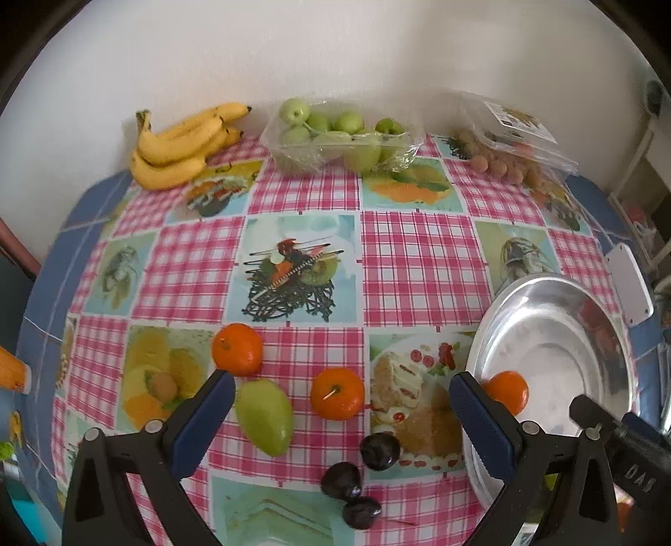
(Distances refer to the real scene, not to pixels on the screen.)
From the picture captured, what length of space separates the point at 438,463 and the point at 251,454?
0.14 metres

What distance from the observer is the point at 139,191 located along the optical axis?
0.31 meters

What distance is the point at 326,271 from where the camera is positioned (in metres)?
0.22

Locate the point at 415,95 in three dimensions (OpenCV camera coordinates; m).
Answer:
(0.113, -0.298, 0.287)

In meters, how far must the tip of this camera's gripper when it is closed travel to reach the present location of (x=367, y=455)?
0.07

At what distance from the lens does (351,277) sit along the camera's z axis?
220mm

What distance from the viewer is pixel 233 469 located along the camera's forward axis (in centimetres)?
15.0

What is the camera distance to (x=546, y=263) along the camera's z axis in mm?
221

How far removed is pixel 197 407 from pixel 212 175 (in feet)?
1.10

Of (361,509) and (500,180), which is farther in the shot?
(500,180)

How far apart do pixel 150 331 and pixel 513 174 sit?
481mm

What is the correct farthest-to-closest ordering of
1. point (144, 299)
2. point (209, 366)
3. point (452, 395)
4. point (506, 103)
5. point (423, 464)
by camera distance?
point (506, 103) > point (144, 299) > point (209, 366) > point (423, 464) > point (452, 395)

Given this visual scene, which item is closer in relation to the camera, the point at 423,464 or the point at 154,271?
the point at 423,464

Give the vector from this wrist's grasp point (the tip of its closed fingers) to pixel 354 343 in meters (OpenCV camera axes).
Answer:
(0.012, 0.002, 0.063)

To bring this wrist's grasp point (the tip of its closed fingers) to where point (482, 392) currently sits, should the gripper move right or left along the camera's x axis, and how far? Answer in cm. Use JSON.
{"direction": "right", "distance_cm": 5.6}

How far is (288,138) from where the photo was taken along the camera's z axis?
0.782 ft

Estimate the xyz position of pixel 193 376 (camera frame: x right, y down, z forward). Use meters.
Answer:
(-0.123, 0.068, 0.184)

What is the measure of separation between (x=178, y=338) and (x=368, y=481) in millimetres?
197

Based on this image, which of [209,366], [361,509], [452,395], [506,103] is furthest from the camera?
[506,103]

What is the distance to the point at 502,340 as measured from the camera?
0.18 m

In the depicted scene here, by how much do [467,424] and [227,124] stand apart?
436 millimetres

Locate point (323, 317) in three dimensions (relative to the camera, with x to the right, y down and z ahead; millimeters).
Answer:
(-13, 18, 204)

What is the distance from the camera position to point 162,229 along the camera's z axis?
25.7 cm

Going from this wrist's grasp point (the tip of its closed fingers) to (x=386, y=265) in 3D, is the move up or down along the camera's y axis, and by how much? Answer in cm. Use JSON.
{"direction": "up", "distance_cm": 6.1}

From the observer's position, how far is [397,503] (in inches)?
5.40

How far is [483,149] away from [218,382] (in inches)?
15.82

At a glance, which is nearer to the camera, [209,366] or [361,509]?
[361,509]
